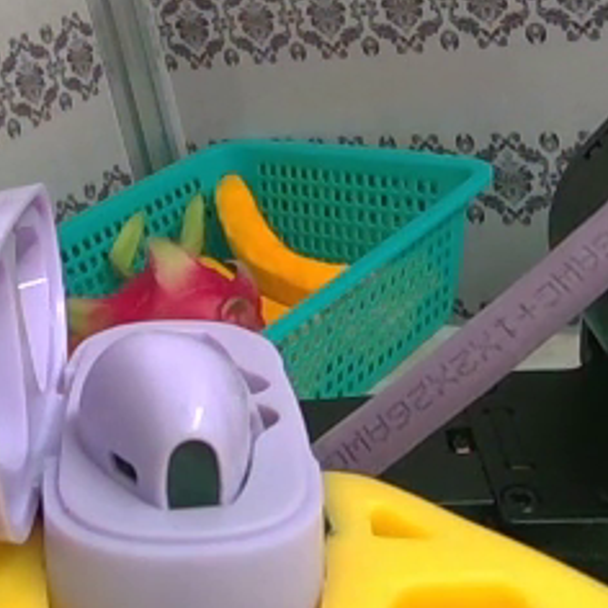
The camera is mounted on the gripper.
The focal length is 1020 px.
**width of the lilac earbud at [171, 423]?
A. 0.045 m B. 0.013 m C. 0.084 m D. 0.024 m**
B.

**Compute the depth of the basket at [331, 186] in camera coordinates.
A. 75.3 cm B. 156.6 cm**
A.

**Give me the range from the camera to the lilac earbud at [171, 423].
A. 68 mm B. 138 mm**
A.

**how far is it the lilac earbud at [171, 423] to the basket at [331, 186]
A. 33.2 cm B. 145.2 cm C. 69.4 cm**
C.

